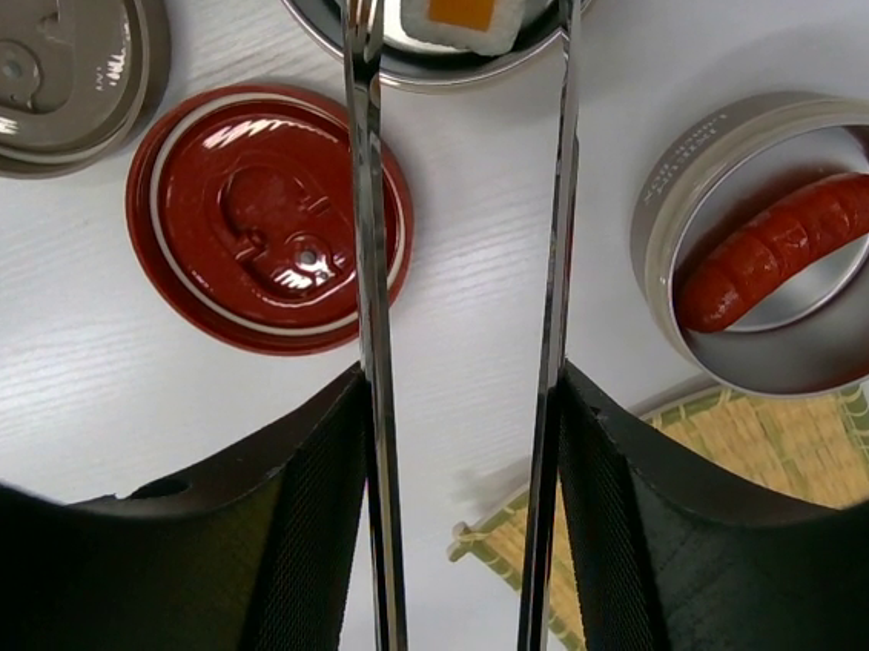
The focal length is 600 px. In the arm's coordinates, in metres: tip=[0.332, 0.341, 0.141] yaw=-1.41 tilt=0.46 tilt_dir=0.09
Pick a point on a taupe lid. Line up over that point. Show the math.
Taupe lid: at (74, 13)
Spot straight below the gripper: (454, 219)
Gap right in the image: about -0.141 m
Gap up in the image: about 0.081 m
Image right, in the arm's axes = (cos(yaw), sin(yaw)) = (cos(-1.41), sin(-1.41)) = (0.160, -0.987)
Image up, in the arm's axes = (-sin(yaw), cos(yaw)) = (0.987, 0.160)
Move = gap right * image right + gap up * image up = -0.141 * (0.160, -0.987) + 0.081 * (0.987, 0.160) = (0.057, 0.152) m
Goal = tip + move = (0.332, 0.341) + (0.057, 0.152) = (0.389, 0.493) m
Length of the move = sqrt(0.057^2 + 0.152^2) = 0.162 m
Lined up to begin with (within 0.02 m)? 0.162 >= 0.02, so no
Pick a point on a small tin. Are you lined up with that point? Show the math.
Small tin: at (842, 320)
Spot straight below the gripper: (454, 219)
Gap right in the image: about 0.168 m
Gap up in the image: about -0.037 m
Image right, in the arm's axes = (cos(yaw), sin(yaw)) = (cos(-1.41), sin(-1.41)) = (0.160, -0.987)
Image up, in the arm's axes = (-sin(yaw), cos(yaw)) = (0.987, 0.160)
Move = gap right * image right + gap up * image up = 0.168 * (0.160, -0.987) + (-0.037) * (0.987, 0.160) = (-0.010, -0.172) m
Goal = tip + move = (0.332, 0.341) + (-0.010, -0.172) = (0.322, 0.169) m
Length of the move = sqrt((-0.010)^2 + (-0.172)^2) = 0.172 m
Lined up (within 0.02 m)? 0.172 >= 0.02, so no
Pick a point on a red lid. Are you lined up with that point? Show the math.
Red lid: at (241, 175)
Spot straight below the gripper: (454, 219)
Gap right in the image: about -0.088 m
Gap up in the image: about 0.019 m
Image right, in the arm's axes = (cos(yaw), sin(yaw)) = (cos(-1.41), sin(-1.41)) = (0.160, -0.987)
Image up, in the arm's axes = (-sin(yaw), cos(yaw)) = (0.987, 0.160)
Move = gap right * image right + gap up * image up = -0.088 * (0.160, -0.987) + 0.019 * (0.987, 0.160) = (0.005, 0.090) m
Goal = tip + move = (0.332, 0.341) + (0.005, 0.090) = (0.337, 0.431) m
Length of the move = sqrt(0.005^2 + 0.090^2) = 0.090 m
Lined up (within 0.02 m)? 0.090 >= 0.02, so no
